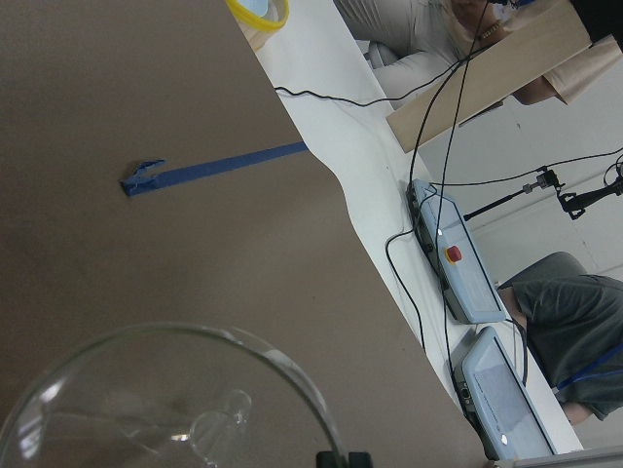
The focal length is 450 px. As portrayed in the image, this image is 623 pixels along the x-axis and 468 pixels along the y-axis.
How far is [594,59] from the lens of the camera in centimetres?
125.6

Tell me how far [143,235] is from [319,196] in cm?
19.6

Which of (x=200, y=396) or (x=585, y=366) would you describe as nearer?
(x=200, y=396)

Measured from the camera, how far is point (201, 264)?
278 millimetres

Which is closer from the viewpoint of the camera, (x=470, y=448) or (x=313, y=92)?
(x=470, y=448)

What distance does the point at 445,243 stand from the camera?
0.851m

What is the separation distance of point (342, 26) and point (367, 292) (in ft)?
2.736

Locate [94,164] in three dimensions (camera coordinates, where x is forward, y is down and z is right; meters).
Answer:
(0.250, -0.040, -0.120)

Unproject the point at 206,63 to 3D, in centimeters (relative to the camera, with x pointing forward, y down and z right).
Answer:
(37.4, -14.2, -8.7)

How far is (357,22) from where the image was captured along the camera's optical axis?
1.333 m

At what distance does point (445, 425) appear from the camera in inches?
16.55

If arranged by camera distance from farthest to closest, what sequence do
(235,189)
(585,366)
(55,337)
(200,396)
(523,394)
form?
(585,366) → (523,394) → (235,189) → (200,396) → (55,337)

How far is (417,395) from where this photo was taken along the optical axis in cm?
40.5

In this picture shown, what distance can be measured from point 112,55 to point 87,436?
0.232 m

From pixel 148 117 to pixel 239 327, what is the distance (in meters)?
0.149

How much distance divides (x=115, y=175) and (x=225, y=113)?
0.130 m

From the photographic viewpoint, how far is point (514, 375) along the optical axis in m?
0.847

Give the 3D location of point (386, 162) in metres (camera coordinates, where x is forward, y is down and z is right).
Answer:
(0.899, -0.146, 0.150)

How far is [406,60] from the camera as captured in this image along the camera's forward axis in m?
1.243

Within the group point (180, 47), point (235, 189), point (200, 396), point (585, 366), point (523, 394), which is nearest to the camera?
point (200, 396)

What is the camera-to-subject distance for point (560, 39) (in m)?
0.827

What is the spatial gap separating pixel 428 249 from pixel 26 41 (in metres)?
0.714

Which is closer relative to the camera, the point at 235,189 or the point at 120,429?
the point at 120,429
